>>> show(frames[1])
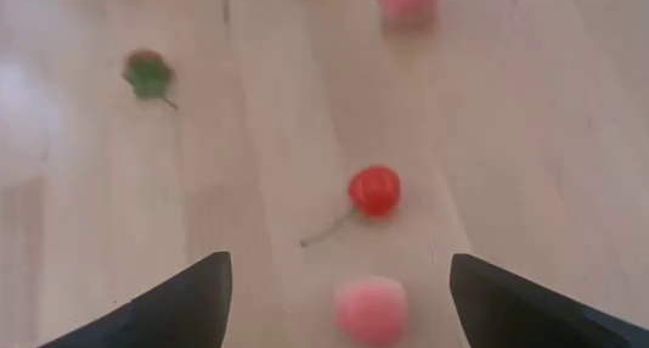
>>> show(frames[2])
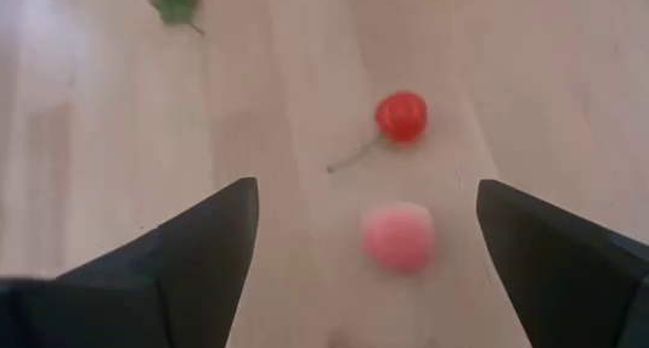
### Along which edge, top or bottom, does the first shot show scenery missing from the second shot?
top

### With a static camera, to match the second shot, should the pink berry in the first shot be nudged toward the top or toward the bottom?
toward the top

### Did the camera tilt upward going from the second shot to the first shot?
yes

